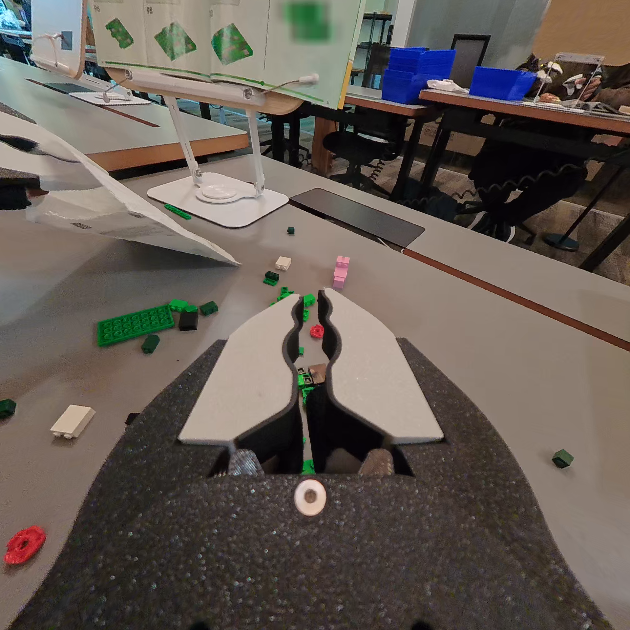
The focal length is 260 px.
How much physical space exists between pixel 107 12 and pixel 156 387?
52.3 cm

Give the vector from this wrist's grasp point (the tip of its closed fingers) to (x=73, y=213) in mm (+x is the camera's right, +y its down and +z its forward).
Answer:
(-213, -80, 90)

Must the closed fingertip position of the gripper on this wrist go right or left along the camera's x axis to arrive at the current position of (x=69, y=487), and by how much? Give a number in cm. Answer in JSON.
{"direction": "left", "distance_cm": 15.8}

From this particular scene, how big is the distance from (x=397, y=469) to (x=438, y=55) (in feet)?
6.583

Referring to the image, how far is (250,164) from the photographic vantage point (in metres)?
0.652

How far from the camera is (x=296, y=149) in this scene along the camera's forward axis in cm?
228.3

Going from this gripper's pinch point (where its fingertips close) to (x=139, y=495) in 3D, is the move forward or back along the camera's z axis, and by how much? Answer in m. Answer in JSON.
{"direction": "back", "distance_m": 0.090}

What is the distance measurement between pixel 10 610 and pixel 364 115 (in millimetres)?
1989

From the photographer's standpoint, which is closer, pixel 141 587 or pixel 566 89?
pixel 141 587

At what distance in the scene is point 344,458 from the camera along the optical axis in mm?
195

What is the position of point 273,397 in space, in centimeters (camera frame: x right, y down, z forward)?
(-1.2, 2.3, 7.3)

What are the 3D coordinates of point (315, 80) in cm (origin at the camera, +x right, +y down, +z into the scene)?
(0.0, -29.7, 33.5)

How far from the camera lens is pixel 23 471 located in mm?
175

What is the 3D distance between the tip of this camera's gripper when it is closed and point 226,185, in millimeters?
491

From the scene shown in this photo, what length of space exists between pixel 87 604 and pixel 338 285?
318 millimetres

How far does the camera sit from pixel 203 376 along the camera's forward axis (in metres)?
0.080

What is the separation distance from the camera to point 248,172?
61.8 cm

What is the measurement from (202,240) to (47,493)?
23.8cm

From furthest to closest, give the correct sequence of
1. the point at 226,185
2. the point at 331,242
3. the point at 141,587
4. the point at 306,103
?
1. the point at 306,103
2. the point at 226,185
3. the point at 331,242
4. the point at 141,587

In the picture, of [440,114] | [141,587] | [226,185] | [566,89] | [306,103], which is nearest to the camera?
[141,587]

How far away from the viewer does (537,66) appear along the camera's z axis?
1263mm

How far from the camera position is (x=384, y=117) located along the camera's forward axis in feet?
4.881

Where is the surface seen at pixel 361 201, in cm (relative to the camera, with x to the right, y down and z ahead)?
(9.7, -23.5, 54.9)

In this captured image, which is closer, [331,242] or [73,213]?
[73,213]

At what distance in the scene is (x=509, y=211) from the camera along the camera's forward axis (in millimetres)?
1818

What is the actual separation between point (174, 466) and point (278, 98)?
0.440m

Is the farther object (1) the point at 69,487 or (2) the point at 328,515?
(1) the point at 69,487
